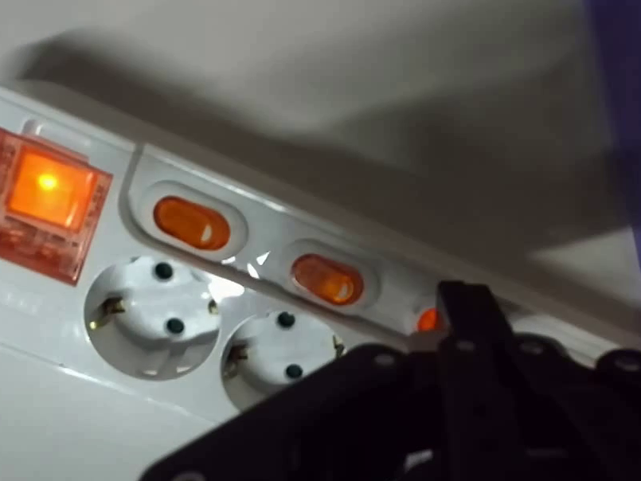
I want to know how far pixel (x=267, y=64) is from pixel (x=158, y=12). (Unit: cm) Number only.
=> 3.6
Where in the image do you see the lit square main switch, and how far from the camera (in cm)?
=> (x=49, y=190), 16.7cm
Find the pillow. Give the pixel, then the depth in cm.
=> no pillow in this image
